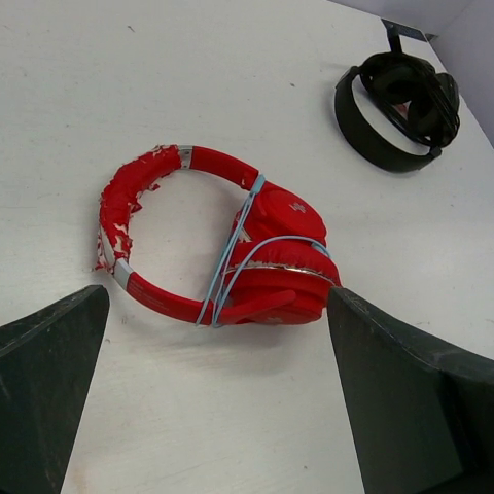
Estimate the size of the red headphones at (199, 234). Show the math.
True span ≈ 17.1 cm
Edge pixels: (100, 230), (324, 240)
Span in the image = √((324 − 100)² + (240 − 230)²) = 224 px
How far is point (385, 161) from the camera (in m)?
0.498
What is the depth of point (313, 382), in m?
0.339
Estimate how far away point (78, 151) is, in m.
0.347
